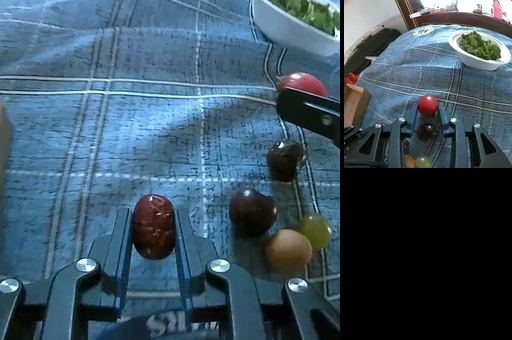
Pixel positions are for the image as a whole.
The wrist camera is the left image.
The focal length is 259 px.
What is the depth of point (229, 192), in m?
0.157
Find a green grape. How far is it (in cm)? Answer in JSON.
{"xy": [316, 229], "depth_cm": 12.9}
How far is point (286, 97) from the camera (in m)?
0.125
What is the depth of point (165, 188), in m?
0.156
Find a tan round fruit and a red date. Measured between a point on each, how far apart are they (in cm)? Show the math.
Tan round fruit: at (289, 249), depth ≈ 12.0 cm
Red date: at (154, 227), depth ≈ 10.8 cm
Offset in the image plane ≈ 7.7 cm
Depth offset = 12.0 - 10.8 = 1.2 cm
Distance = √(offset in the image plane² + depth offset²) = √(7.7² + 1.2²) = 7.8 cm
